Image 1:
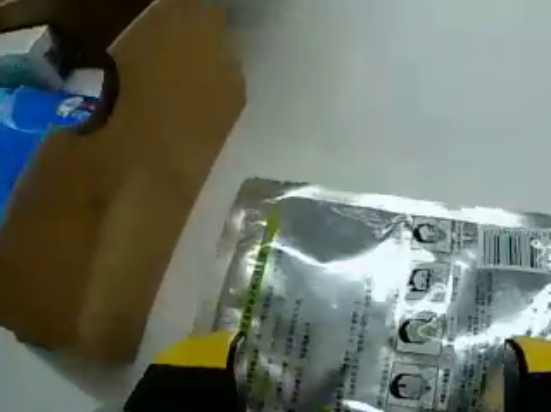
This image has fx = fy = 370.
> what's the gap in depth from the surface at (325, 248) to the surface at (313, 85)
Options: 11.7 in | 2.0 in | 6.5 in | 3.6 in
2.0 in
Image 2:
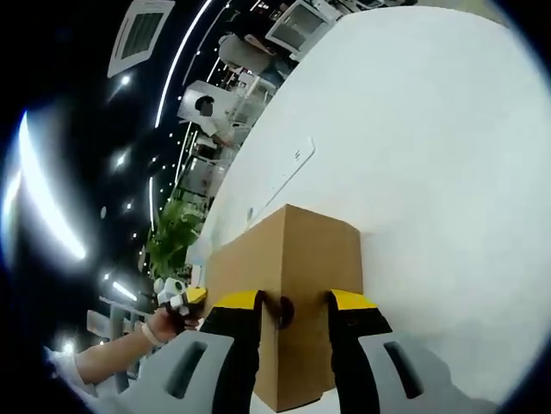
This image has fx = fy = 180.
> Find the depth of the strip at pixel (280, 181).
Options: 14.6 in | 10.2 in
14.6 in
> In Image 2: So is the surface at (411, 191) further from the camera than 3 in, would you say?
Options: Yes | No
Yes
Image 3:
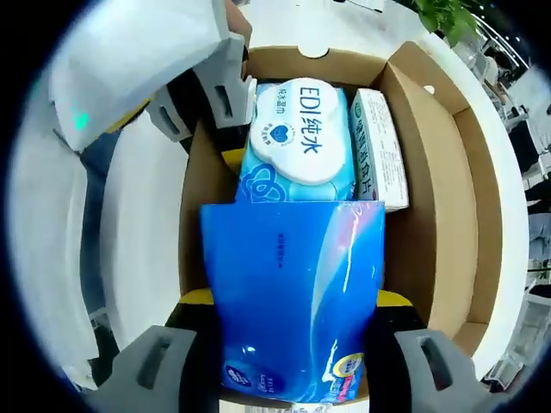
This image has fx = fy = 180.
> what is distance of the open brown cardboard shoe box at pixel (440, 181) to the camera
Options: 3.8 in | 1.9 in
3.8 in
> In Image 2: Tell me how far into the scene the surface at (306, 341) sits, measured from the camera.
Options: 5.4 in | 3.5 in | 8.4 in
3.5 in
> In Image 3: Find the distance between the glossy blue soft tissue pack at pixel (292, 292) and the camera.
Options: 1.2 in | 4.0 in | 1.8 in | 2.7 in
2.7 in
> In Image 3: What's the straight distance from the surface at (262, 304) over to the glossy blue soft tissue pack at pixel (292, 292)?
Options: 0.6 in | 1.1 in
0.6 in
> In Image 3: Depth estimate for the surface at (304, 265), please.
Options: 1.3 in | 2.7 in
2.7 in
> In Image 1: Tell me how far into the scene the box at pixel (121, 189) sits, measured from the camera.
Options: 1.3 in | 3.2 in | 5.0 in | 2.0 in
5.0 in
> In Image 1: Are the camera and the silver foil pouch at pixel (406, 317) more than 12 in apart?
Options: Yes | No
No
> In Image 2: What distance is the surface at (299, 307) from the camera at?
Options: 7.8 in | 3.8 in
3.8 in
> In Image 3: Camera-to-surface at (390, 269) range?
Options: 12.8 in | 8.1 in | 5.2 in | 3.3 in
5.2 in
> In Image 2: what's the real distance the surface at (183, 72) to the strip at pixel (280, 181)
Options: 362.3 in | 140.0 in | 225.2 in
225.2 in
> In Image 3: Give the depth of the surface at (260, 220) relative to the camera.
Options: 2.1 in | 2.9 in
2.9 in
